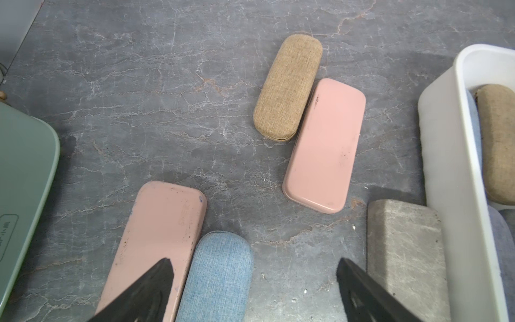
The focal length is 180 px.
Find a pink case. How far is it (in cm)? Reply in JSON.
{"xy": [317, 178], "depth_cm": 20.6}
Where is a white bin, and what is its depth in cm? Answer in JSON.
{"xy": [446, 164], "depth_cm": 21.0}
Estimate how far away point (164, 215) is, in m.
0.183
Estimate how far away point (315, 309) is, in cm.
19.8
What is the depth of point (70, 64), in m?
0.250
